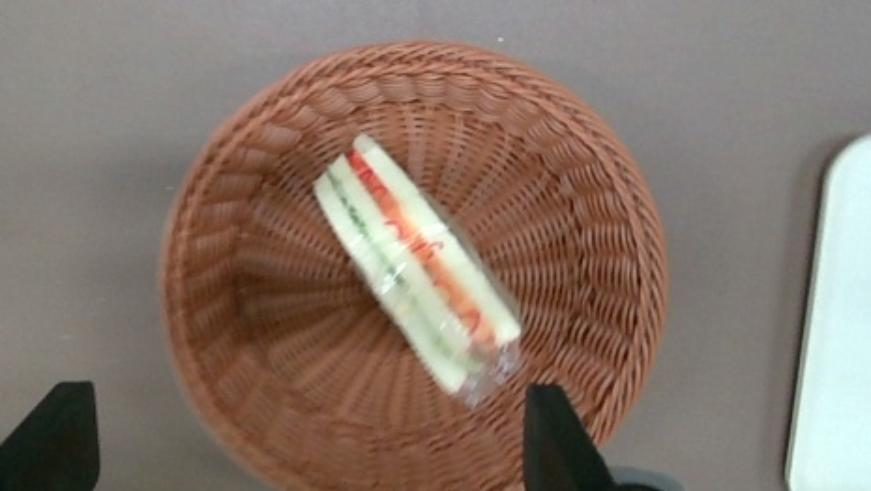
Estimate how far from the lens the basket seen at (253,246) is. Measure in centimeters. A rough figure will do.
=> 46 cm.
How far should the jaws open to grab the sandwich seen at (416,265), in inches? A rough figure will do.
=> 2 in.
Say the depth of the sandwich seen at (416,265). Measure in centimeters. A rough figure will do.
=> 37 cm.
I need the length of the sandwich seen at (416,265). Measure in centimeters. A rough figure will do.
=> 16 cm.
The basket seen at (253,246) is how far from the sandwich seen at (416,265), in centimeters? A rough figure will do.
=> 13 cm.
